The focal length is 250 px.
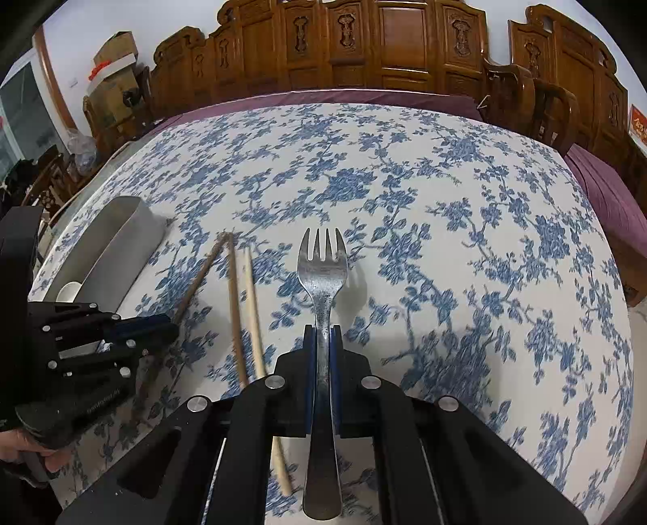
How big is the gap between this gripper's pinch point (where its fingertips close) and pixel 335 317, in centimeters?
3.9

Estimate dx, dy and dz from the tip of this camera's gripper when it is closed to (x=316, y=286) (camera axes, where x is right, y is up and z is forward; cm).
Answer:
(-0.4, 2.9, 0.5)

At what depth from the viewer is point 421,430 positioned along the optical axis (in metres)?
0.066

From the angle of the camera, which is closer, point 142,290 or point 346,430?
point 346,430

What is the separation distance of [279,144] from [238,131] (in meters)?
0.148

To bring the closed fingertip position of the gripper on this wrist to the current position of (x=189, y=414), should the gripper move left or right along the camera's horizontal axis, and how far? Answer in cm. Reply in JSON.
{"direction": "left", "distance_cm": 4.2}

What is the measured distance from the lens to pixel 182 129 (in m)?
0.535

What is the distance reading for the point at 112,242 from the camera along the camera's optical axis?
18.3cm

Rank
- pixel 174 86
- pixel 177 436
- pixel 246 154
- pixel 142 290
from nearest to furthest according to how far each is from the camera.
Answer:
1. pixel 177 436
2. pixel 142 290
3. pixel 246 154
4. pixel 174 86

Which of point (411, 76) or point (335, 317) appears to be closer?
point (335, 317)

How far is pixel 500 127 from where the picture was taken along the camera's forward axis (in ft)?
1.461

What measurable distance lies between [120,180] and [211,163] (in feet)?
1.134

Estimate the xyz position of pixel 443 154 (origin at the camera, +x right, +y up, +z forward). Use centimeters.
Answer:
(15.7, 15.3, 26.8)

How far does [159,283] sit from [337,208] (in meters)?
0.192

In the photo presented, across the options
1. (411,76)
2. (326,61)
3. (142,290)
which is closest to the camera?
(142,290)

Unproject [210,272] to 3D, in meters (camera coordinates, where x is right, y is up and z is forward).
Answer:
(-0.100, 0.000, 0.207)

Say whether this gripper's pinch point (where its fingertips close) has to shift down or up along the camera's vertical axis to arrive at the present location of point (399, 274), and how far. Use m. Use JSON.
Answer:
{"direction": "up", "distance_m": 0.035}

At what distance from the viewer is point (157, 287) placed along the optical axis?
208 millimetres

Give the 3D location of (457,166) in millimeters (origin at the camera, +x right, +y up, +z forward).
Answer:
(164, 129, 250)

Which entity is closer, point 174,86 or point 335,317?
point 335,317

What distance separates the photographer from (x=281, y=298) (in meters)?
0.182

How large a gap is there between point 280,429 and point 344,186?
0.758 feet

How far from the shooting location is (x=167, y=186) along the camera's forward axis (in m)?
0.329

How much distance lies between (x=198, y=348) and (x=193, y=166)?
326 millimetres

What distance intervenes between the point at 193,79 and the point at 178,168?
1344 mm

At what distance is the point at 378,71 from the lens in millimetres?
766

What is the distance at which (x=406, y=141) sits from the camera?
29.3cm
